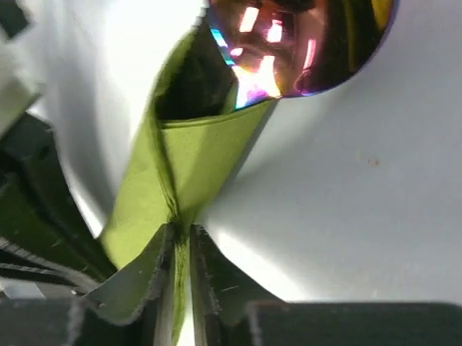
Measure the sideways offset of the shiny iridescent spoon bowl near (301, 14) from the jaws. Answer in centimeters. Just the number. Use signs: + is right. 2.4
